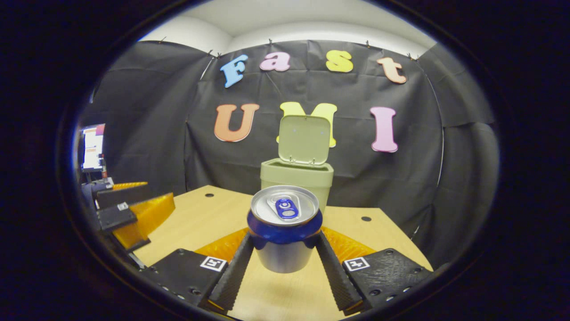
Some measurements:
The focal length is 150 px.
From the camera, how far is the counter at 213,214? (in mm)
about 545 millimetres
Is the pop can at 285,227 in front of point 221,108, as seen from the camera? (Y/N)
Y
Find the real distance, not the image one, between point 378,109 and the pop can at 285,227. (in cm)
about 87.8 centimetres
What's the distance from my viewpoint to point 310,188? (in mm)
about 354 millimetres
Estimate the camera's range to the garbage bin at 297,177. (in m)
about 0.354 metres
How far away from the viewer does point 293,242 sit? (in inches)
about 3.5 inches
